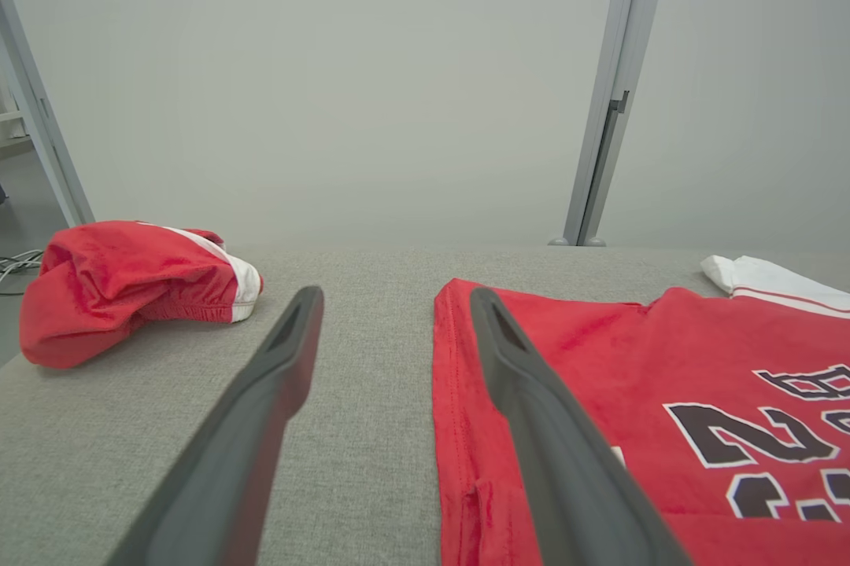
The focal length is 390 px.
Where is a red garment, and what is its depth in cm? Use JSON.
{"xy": [131, 273], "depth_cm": 26.3}
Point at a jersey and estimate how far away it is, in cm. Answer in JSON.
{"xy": [743, 391], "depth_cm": 23.7}
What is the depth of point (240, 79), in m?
0.633
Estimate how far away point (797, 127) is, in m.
0.605
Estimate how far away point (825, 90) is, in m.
0.573
